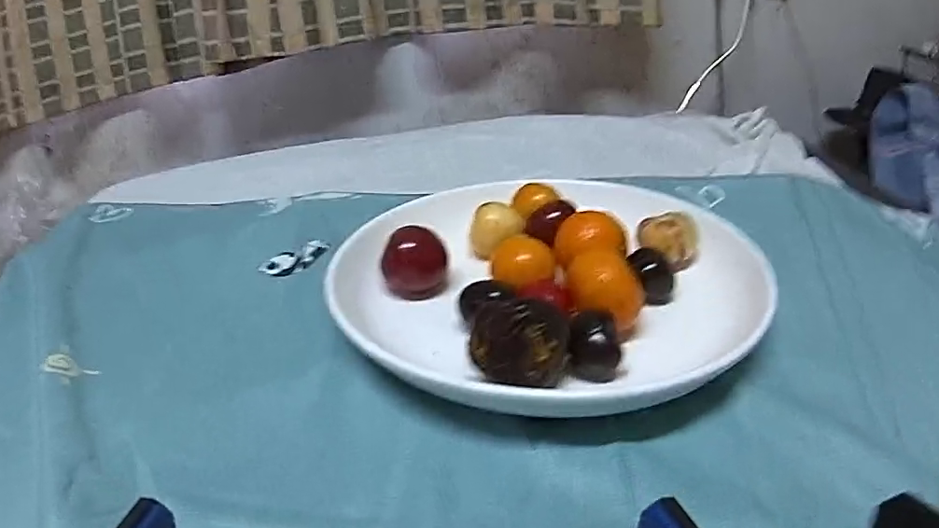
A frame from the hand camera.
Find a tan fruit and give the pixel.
668,234

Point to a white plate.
713,326

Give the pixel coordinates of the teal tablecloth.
265,456

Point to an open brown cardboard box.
no open brown cardboard box visible

